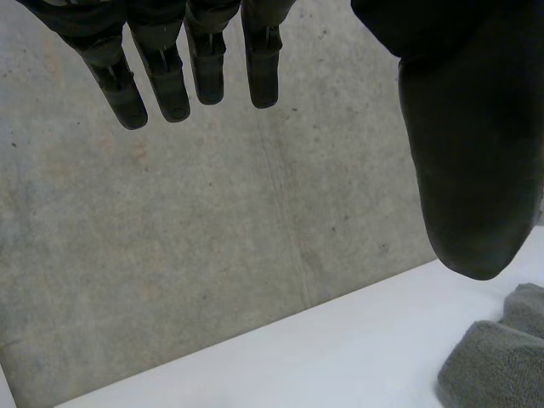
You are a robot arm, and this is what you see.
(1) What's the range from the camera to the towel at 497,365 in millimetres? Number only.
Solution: 351
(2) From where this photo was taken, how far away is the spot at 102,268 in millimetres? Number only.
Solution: 619
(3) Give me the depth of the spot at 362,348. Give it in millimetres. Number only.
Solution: 541
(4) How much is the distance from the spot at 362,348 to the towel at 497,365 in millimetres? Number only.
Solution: 220
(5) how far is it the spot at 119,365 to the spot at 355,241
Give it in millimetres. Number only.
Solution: 546
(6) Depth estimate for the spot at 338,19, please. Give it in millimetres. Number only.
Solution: 726
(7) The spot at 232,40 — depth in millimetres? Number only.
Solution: 665
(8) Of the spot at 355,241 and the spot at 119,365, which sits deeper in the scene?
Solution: spot at 355,241
